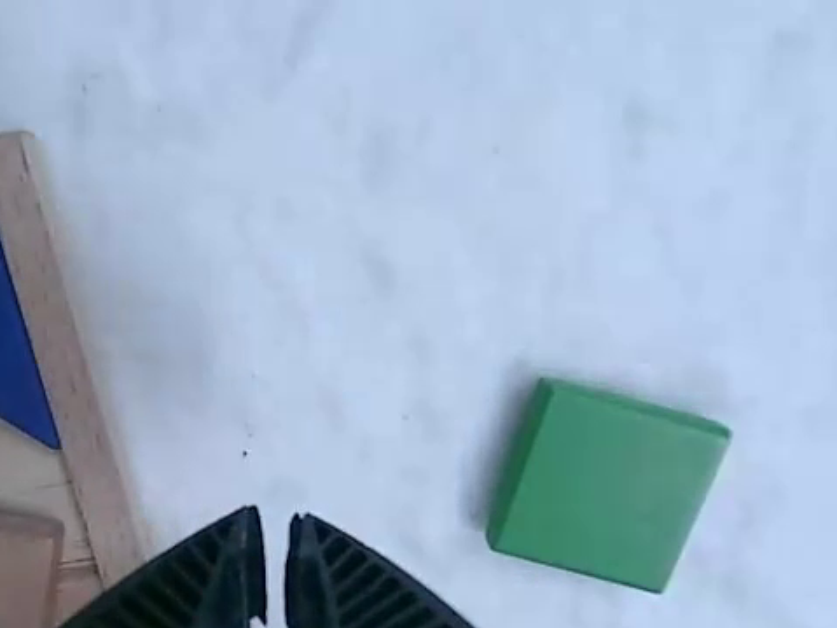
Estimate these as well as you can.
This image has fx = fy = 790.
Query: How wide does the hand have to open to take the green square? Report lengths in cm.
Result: 3.7 cm
